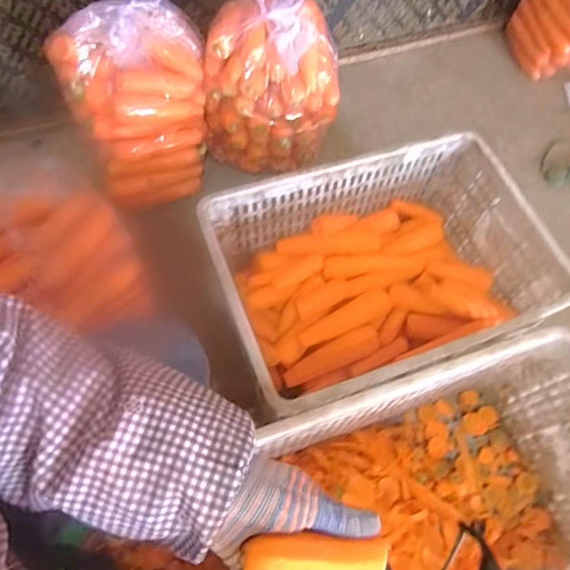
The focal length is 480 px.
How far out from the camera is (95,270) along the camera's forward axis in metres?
0.700

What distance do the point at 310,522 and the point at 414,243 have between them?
62.9cm

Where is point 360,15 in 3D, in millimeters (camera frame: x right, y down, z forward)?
(181, -640, 1115)

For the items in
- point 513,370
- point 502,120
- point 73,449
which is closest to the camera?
point 73,449

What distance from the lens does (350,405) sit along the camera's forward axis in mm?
572

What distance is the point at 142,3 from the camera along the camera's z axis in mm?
767

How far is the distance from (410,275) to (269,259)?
253 mm

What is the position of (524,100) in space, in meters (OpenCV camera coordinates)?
(0.591, -0.457, 1.136)

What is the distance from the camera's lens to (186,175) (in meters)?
0.923

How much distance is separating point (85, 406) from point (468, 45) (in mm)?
1269

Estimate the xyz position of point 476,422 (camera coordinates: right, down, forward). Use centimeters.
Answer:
(33.6, 23.9, 82.6)

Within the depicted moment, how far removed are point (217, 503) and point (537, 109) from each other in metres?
1.193

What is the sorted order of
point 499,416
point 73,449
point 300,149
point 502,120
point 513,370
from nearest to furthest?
point 73,449, point 513,370, point 499,416, point 300,149, point 502,120

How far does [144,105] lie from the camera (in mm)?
778

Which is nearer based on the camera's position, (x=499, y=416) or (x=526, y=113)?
(x=499, y=416)

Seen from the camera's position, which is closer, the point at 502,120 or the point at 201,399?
the point at 201,399

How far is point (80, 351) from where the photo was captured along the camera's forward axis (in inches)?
13.83

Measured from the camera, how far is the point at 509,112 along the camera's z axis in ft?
3.675

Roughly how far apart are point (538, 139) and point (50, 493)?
117.1 cm

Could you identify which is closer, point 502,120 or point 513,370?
point 513,370

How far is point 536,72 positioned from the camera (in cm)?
113.5

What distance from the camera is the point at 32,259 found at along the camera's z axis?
672 millimetres

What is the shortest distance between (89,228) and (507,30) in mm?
1125
